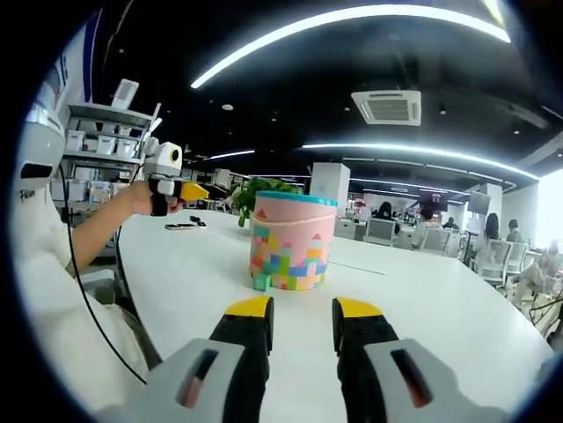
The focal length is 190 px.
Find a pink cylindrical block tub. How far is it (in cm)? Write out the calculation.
Pixel: (292, 224)
Opposite edges: (284, 288), (296, 194)
Span in the image = sqrt((296 - 284)**2 + (288 - 194)**2) = 95 px
Actual span ~ 19.9 cm
Distance = focal length * actual span / span in the image = 190 * 19.9 / 95 = 39.8 cm
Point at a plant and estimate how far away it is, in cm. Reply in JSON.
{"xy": [243, 193], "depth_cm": 84.2}
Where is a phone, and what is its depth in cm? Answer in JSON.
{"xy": [172, 226], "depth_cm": 75.0}
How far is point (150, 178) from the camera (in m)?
0.257
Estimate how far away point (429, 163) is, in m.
4.079
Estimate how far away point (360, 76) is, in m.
1.828
